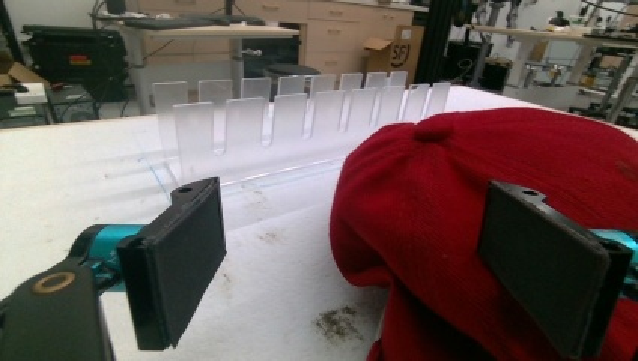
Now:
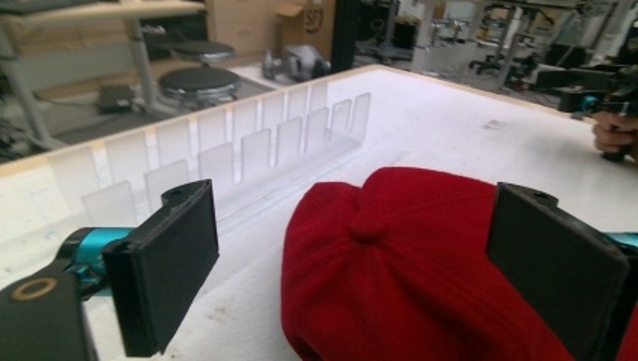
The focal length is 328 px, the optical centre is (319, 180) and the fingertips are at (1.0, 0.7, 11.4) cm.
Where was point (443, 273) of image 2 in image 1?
[513, 165]
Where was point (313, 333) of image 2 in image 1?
[360, 212]
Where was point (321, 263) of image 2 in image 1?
[378, 160]
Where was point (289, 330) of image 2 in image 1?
[335, 221]
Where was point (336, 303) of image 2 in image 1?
[389, 188]
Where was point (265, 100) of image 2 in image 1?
[344, 77]
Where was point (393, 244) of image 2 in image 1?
[458, 143]
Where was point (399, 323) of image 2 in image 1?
[456, 205]
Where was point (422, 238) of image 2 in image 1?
[491, 140]
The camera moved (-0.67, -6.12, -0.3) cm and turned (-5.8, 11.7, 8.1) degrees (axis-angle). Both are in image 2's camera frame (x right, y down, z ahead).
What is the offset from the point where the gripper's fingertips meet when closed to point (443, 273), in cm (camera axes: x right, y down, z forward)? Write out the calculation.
Match in image 1: (513, 165)
Lens distortion: small
With the camera's turn undone = (513, 165) rotated by (5.8, -11.7, -8.1) degrees = (427, 114)
Disparity in y = 114 - 273 = -159 px
Pixels from centre = 114 - 180 = -66 px
Depth = (focal length * move down - pixels from centre * move ahead) / disparity = (328 * (-6.12) - (-66) * (-0.3)) / (-159) = (-2007.36 - 19.8) / (-159) = -2027.16 / (-159) = 12.7 cm
Right of the camera = (x - centre x) * depth / focal length = (443 - 319) * 12.7 / 328 = 4.8 cm
Down from the camera = (y - centre y) * depth / focal length = (273 - 180) * 12.7 / 328 = 3.6 cm
From the fingertips = (right, down, depth) - fingertips = (4.8, 3.6, 12.7) - (1.0, 0.7, 11.4) = (3.8, 2.9, 1.3) cm
Would the fingertips close on that exact spot? no
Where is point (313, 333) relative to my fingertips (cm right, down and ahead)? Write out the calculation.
Match in image 1: (360, 212)
Lens distortion: small
With the camera's turn undone = (360, 212) rotated by (5.8, -11.7, -8.1) degrees = (295, 177)
Disparity in y = 177 - 333 = -156 px
Pixels from centre = 177 - 180 = -3 px
Depth = (focal length * move down - pixels from centre * move ahead) / disparity = (328 * (-6.12) - (-3) * (-0.3)) / (-156) = (-2007.36 - 0.9) / (-156) = -2008.26 / (-156) = 12.9 cm
Right of the camera = (x - centre x) * depth / focal length = (313 - 319) * 12.9 / 328 = -0.2 cm
Down from the camera = (y - centre y) * depth / focal length = (333 - 180) * 12.9 / 328 = 6.0 cm
From the fingertips = (right, down, depth) - fingertips = (-0.2, 6.0, 12.9) - (1.0, 0.7, 11.4) = (-1.2, 5.3, 1.5) cm
Would the fingertips close on that exact spot? no
